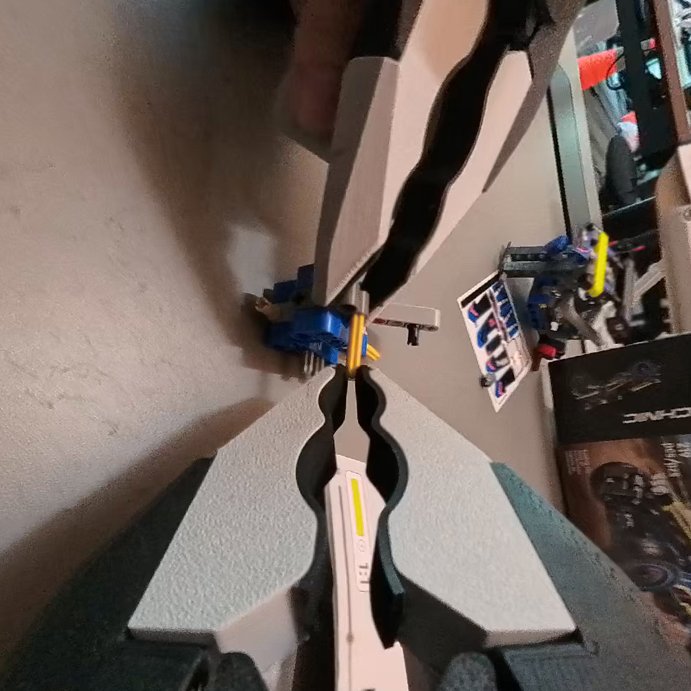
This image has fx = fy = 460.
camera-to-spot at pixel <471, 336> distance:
29cm
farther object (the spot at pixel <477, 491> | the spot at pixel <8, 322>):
the spot at pixel <8, 322>
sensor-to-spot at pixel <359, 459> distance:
19cm
